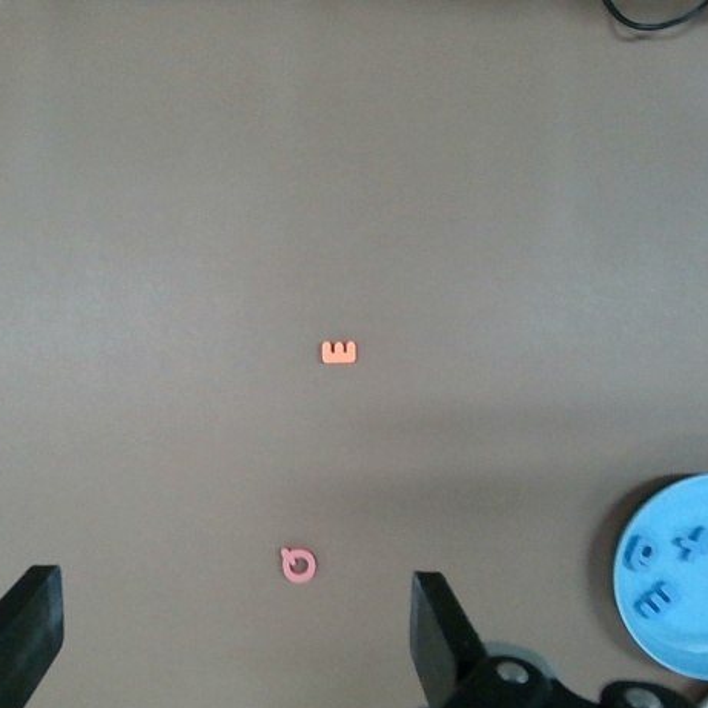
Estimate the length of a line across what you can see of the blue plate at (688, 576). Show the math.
Actual span ≈ 18.9 cm
Edges: (687, 479), (687, 674)
Apparent span = 674 − 479 = 195 px
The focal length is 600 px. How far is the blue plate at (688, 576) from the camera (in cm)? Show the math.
Distance from the camera = focal length × actual span / apparent span = 600 × 18.9 / 195 = 58.2 cm
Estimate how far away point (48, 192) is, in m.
0.581
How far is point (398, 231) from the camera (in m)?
0.582
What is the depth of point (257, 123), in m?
0.580
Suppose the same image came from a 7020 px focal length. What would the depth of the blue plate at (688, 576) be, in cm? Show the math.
Distance from the camera = focal length × actual span / apparent span = 7020 × 18.9 / 195 = 680.4 cm
